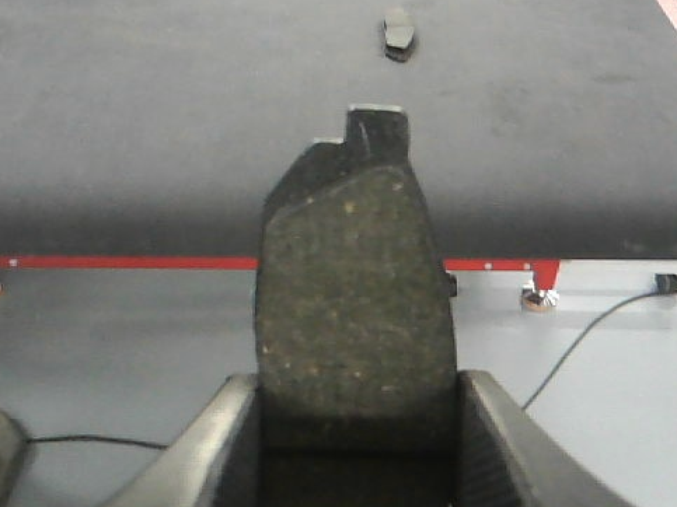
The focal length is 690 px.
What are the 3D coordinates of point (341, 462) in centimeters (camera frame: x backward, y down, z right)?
(-11.6, 3.5, 0.1)

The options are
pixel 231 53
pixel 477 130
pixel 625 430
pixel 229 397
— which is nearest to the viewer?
pixel 229 397

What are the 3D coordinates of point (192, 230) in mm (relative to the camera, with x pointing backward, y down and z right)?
(-643, -21, -134)

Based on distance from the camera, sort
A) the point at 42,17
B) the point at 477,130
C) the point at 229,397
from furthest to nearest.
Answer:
the point at 42,17 > the point at 477,130 > the point at 229,397

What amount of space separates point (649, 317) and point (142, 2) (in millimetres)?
1239

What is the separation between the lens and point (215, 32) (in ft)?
2.758

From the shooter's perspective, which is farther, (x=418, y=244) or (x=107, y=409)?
(x=107, y=409)

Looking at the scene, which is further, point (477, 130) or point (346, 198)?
point (477, 130)

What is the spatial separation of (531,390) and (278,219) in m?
1.393

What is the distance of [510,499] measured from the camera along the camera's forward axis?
0.273 ft

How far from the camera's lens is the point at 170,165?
658 mm

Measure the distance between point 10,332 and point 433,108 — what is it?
1.274m

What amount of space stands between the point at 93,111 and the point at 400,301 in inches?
26.78

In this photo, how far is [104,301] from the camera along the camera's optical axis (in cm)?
165.8

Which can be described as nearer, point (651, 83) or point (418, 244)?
point (418, 244)

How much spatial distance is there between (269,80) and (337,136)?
130mm

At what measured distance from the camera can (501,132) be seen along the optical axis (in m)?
0.670

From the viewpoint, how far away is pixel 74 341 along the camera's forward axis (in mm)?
1574

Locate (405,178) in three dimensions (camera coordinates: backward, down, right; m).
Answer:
(-0.122, -0.013, 0.012)

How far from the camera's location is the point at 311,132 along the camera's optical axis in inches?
26.91

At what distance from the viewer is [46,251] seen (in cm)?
66.0

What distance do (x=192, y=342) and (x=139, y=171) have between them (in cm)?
95.1

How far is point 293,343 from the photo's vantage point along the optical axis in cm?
11.6
